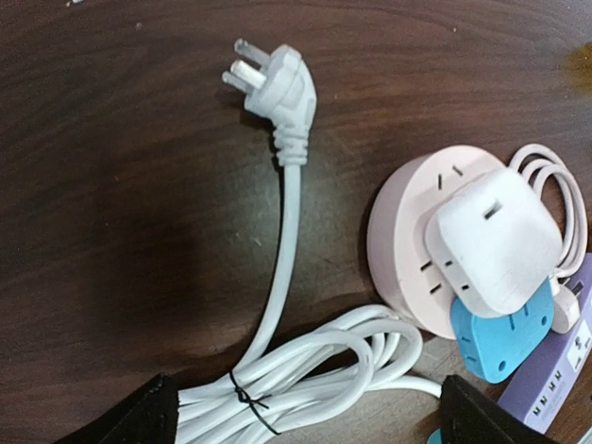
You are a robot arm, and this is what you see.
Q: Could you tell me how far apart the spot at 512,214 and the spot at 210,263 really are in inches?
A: approx 5.6 inches
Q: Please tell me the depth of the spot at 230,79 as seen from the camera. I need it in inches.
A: It's about 5.1 inches away.
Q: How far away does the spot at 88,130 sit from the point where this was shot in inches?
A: Depth: 5.2 inches.
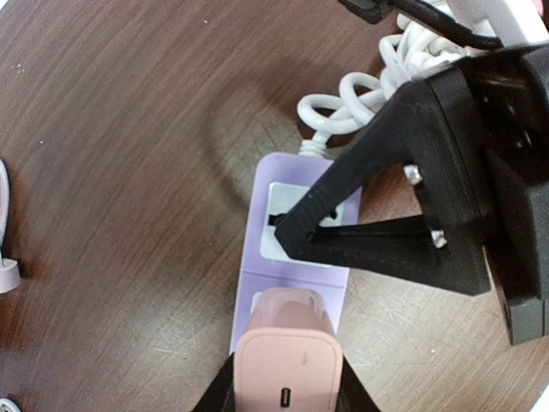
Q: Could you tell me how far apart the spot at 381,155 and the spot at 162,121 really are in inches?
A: approx 5.5 inches
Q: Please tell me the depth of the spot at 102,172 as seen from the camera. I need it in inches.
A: It's about 6.3 inches away.
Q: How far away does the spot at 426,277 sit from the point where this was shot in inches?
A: Depth: 3.3 inches.
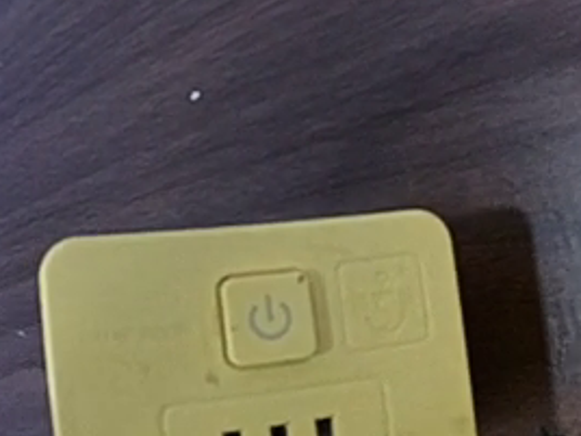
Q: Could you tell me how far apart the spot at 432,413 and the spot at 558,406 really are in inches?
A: approx 1.9 inches
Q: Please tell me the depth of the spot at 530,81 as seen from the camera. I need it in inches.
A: It's about 5.5 inches away.
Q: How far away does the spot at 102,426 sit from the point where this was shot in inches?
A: Depth: 3.4 inches.
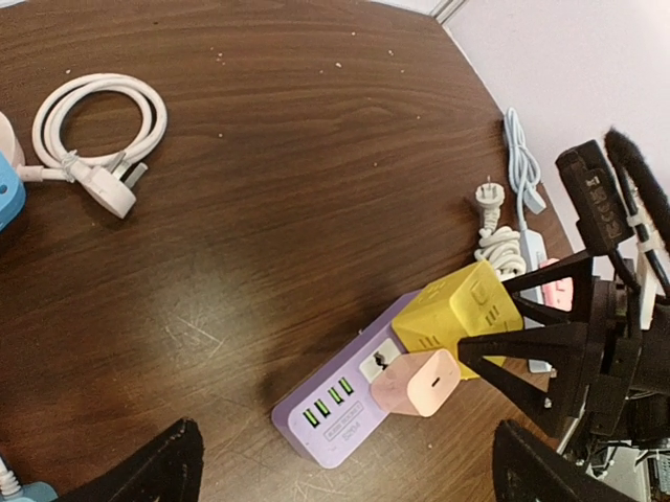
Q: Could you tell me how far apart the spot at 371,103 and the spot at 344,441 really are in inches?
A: approx 13.1 inches
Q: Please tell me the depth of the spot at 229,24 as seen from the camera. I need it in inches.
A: It's about 11.9 inches away.
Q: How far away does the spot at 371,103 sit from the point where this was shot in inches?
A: Depth: 14.3 inches.
